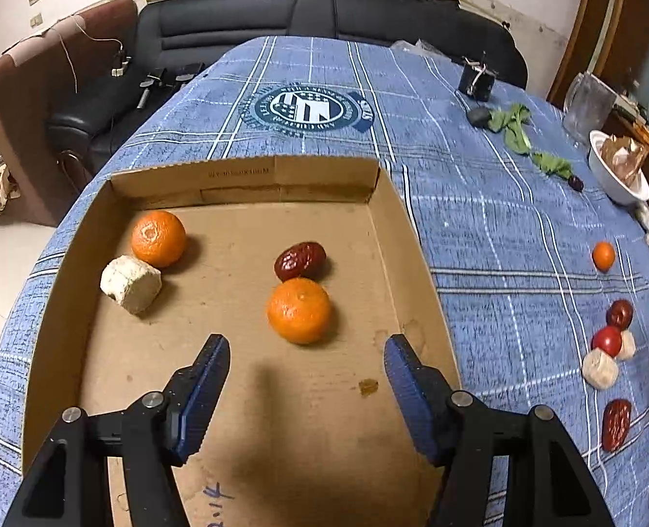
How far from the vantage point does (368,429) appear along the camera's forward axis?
134mm

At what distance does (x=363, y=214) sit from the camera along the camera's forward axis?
218mm

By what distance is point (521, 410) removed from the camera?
144mm

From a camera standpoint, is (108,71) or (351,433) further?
(108,71)

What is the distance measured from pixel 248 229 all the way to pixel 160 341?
0.312ft

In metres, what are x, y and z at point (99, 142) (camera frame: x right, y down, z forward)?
(-0.852, -0.468, 0.834)

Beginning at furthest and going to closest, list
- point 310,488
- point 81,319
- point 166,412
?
point 81,319
point 310,488
point 166,412

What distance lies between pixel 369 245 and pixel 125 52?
1.64 metres

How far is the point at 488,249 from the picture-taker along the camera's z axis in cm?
21.5

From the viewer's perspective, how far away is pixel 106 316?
14.9 centimetres

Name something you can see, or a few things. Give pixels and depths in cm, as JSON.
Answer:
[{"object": "cardboard tray", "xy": [399, 226], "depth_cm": 17.9}, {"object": "pale chunk", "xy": [131, 284], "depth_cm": 13.8}, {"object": "date", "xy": [300, 260], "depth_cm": 16.6}]

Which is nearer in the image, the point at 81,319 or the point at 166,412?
the point at 166,412

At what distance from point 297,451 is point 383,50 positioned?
2.108ft

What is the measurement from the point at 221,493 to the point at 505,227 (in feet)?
0.93

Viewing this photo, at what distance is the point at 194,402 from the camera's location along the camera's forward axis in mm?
74

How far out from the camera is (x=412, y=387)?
8.6cm

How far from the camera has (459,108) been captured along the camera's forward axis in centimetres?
36.0

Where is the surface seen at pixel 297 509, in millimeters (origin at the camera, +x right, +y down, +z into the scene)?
(-11, 117, 106)
